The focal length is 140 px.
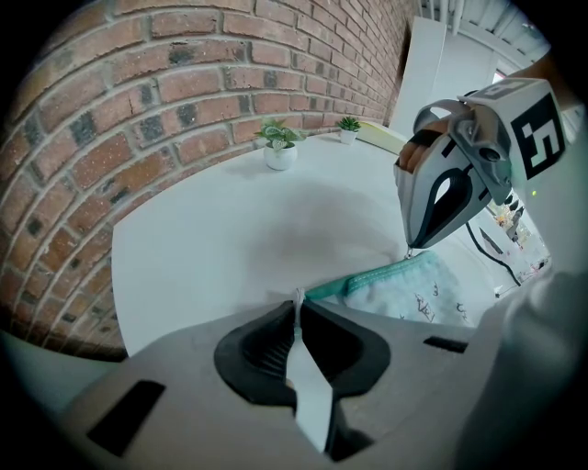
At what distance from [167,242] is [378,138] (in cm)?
67.4

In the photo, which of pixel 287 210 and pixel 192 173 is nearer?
pixel 287 210

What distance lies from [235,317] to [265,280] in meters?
0.046

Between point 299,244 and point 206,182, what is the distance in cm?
21.0

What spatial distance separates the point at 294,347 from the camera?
0.319ft

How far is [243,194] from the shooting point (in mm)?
198

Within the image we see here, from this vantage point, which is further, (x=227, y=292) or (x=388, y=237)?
(x=388, y=237)

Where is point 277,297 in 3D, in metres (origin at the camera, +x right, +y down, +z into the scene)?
(-0.015, 0.055, 0.112)

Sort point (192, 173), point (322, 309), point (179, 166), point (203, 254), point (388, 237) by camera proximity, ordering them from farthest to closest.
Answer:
point (192, 173) → point (179, 166) → point (388, 237) → point (203, 254) → point (322, 309)

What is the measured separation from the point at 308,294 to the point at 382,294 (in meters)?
0.069

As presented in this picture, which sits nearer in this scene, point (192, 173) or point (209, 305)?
point (209, 305)

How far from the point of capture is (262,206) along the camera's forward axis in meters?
0.183

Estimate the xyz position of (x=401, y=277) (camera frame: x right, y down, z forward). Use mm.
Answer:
(109, 45, 118)

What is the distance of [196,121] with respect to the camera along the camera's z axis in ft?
0.587

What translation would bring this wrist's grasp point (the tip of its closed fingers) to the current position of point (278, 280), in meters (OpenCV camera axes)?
(-0.023, -0.011, 0.012)

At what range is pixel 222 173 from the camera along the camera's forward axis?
0.236m

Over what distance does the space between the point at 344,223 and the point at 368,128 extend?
0.515 meters

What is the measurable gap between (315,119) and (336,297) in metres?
0.536

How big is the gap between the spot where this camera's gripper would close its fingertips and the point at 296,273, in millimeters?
25

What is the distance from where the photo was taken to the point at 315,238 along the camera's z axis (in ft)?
0.506

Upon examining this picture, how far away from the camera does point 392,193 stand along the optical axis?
0.759 feet

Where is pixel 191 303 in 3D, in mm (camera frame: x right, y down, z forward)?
(-93, 63, 101)

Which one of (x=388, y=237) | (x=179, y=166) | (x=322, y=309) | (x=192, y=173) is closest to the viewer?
(x=322, y=309)

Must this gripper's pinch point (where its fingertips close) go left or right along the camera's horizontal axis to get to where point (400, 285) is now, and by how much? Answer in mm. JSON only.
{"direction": "right", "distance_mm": 96}

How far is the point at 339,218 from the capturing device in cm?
17.7

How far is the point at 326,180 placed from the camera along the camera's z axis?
234mm

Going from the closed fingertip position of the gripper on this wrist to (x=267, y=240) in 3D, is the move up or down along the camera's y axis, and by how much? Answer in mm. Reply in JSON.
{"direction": "up", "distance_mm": 47}
